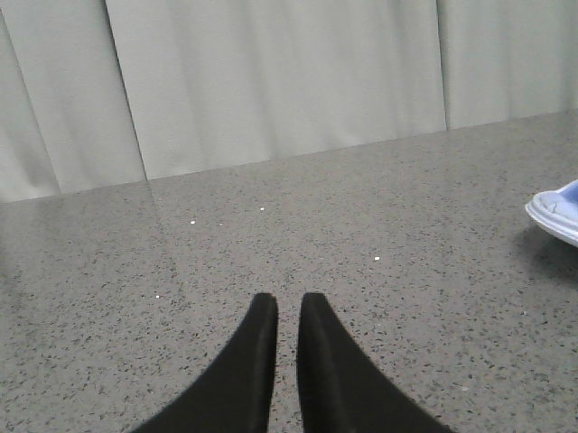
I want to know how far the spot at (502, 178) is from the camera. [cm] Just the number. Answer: 44.4
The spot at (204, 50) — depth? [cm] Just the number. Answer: 58.3
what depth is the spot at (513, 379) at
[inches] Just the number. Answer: 8.4
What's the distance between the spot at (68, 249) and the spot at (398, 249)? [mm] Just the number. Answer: 320
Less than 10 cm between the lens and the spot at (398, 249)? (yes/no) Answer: No.
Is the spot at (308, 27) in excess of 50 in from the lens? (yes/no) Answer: No.
